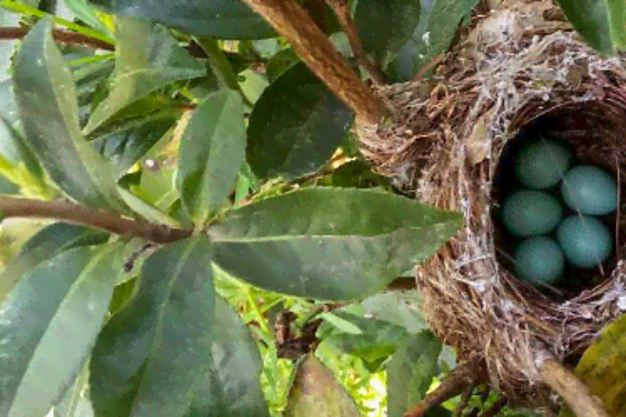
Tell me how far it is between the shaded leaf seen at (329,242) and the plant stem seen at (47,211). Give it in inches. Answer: 3.8 in
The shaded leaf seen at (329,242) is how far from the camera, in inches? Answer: 15.9 in
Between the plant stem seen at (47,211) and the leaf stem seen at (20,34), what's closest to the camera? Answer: the plant stem
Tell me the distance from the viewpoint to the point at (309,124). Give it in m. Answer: 0.500 m
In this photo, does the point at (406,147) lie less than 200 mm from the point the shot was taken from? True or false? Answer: false
